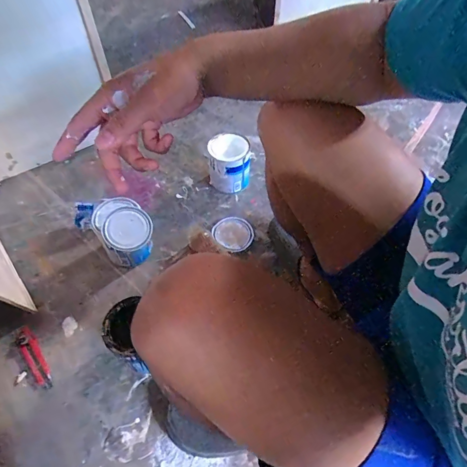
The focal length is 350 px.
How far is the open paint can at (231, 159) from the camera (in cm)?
95.3
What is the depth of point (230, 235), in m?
0.88
